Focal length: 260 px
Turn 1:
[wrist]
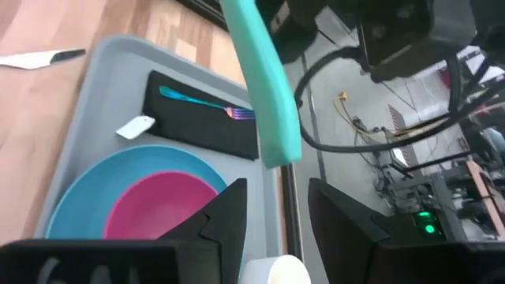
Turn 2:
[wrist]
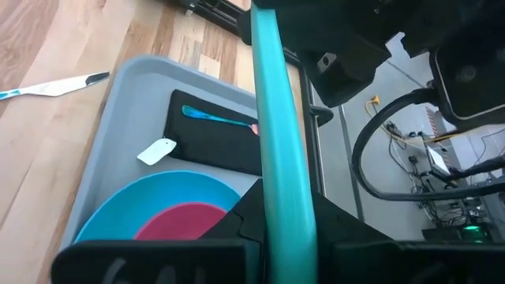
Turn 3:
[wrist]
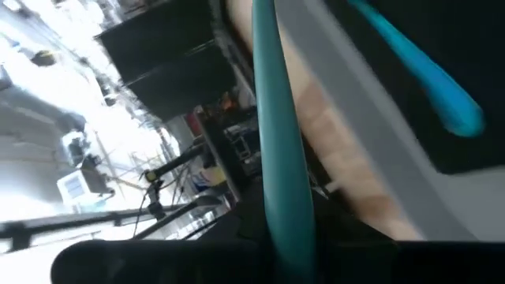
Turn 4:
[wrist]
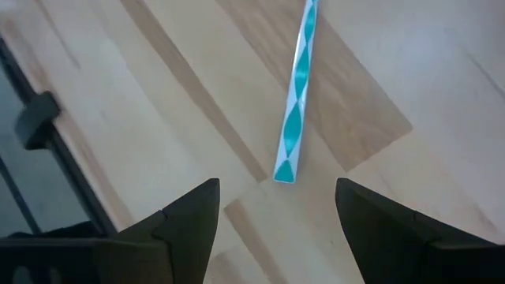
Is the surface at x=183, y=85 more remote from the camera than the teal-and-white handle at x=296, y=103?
yes
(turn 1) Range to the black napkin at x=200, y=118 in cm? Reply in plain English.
Roughly 47 cm from the viewpoint.
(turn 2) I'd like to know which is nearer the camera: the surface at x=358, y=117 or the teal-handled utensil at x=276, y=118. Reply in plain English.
The closer one is the teal-handled utensil at x=276, y=118.
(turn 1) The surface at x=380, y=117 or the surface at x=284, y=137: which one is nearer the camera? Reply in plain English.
Pretty sure it's the surface at x=284, y=137.
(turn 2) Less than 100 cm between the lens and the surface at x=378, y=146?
no
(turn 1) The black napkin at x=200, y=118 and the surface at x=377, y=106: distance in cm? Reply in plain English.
Around 343 cm, point to point.
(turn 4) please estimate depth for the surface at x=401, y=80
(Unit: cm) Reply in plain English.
It's roughly 15 cm from the lens.
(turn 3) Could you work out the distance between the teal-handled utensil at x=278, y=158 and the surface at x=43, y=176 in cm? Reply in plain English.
The distance is about 366 cm.
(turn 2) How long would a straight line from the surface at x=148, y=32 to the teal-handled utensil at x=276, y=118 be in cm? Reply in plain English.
I'd say 47 cm.
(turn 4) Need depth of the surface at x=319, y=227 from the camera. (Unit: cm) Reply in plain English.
It's 17 cm away.
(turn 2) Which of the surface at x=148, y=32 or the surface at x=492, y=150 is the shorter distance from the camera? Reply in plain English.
The surface at x=148, y=32 is closer to the camera.
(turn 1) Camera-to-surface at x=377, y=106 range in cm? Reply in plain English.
339 cm from the camera.
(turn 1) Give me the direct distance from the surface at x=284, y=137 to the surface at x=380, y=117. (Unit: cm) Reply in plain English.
Approximately 363 cm.
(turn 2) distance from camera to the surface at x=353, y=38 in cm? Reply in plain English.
About 13 cm from the camera.
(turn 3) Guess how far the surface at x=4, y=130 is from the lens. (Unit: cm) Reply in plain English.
267 cm, roughly.
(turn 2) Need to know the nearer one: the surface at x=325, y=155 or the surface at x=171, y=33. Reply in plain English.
The surface at x=171, y=33 is closest.
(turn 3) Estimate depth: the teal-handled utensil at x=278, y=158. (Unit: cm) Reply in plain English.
Approximately 7 cm.
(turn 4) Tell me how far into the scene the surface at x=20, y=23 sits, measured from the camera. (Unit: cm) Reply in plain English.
Depth: 24 cm.
